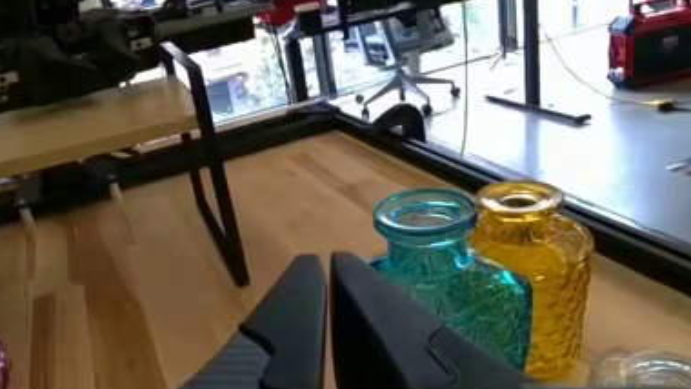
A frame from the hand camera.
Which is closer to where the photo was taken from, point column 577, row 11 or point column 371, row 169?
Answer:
Point column 371, row 169 is in front.
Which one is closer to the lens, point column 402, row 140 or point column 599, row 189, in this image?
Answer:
Point column 402, row 140 is nearer the lens.
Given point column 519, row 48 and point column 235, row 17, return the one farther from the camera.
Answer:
Point column 519, row 48, by depth.
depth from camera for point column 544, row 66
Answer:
Roughly 12.7 feet.
